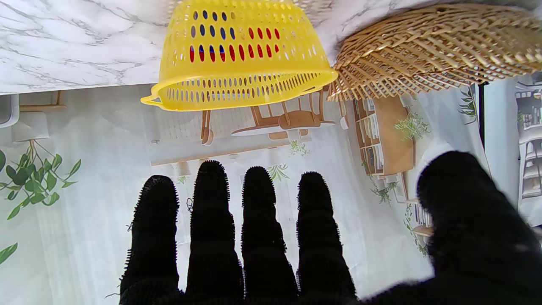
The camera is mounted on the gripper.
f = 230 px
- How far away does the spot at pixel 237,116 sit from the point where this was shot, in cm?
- 70.2cm.
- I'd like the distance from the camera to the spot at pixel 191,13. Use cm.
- 16.9cm.
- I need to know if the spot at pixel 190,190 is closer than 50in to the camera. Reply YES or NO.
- YES.
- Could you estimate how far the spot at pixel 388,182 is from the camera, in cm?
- 100.9cm.
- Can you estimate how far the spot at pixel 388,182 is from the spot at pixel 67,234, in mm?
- 1108mm.
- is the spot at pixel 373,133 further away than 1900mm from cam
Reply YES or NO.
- NO.
